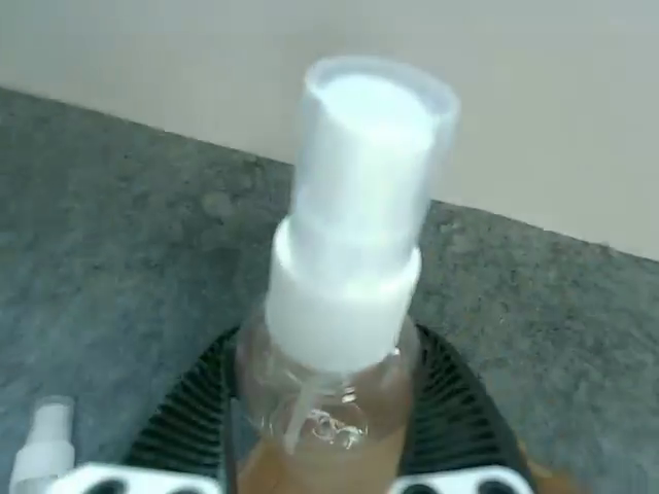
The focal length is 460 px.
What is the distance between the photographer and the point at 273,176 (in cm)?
30.9

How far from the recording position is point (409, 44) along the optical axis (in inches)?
11.01

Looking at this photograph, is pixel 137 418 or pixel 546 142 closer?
pixel 137 418

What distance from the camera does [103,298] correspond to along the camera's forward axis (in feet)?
0.828

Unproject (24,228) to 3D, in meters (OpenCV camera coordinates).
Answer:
(-0.195, -0.011, 0.286)

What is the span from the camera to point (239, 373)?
0.110 meters

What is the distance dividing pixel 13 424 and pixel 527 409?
0.784ft

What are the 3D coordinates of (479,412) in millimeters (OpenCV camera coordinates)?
(26, 31, 89)

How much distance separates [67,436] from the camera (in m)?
0.209

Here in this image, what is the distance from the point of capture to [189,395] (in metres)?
0.092

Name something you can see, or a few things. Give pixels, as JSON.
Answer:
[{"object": "clear bottle", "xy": [327, 417]}]

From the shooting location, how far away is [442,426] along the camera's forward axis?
0.290 ft

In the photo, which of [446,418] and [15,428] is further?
[15,428]

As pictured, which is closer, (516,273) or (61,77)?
(516,273)

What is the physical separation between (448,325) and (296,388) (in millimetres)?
150

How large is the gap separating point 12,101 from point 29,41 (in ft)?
0.159

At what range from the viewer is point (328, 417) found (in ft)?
0.369

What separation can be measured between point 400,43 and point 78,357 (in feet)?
0.816
